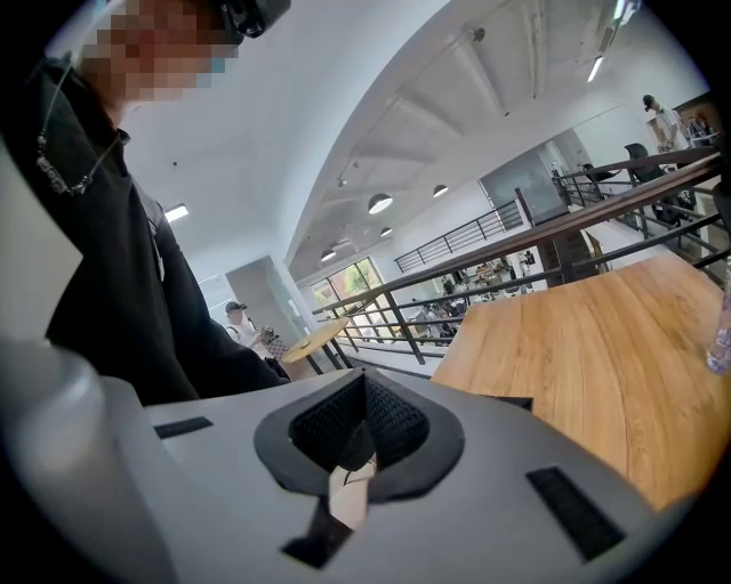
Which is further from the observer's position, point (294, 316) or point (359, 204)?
point (359, 204)

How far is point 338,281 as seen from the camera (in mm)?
5772

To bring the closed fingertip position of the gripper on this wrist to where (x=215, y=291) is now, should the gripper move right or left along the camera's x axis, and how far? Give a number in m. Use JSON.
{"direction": "left", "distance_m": 2.036}

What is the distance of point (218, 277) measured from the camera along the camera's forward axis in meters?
1.972

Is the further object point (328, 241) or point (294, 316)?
point (328, 241)

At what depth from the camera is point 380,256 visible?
21.071 ft

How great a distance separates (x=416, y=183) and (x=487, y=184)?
2050mm

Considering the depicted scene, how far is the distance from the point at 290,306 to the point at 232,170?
6.922ft

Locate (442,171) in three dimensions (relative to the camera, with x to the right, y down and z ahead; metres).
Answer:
(2.177, -3.319, 4.139)

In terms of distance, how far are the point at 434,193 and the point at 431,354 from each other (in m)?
4.283

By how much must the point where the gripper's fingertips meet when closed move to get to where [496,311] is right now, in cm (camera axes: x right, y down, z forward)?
(55.6, 4.6, 52.0)

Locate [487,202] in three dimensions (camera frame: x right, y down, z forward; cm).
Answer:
(333.5, -237.0, 391.1)

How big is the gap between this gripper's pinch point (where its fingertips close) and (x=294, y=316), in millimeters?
2829

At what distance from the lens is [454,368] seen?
1.659 feet

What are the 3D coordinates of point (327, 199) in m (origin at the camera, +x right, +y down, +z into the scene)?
(-0.867, -2.015, 3.600)

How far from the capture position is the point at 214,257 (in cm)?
197.4

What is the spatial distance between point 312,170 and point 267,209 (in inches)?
61.24

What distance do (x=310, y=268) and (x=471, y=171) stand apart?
5.248m

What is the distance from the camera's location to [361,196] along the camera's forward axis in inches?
162.12

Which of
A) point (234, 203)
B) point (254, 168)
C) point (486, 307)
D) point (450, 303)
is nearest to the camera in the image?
point (486, 307)

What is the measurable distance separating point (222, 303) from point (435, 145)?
210.16 inches

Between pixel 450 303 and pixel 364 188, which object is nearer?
pixel 364 188

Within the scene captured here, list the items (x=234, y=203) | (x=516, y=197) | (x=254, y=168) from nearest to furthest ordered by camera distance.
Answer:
(x=254, y=168), (x=234, y=203), (x=516, y=197)

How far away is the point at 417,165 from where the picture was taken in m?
3.891

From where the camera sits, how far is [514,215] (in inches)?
139.84

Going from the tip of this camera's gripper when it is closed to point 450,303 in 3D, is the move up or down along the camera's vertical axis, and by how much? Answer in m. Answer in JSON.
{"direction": "down", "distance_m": 0.461}

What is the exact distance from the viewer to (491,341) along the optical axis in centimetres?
50.4
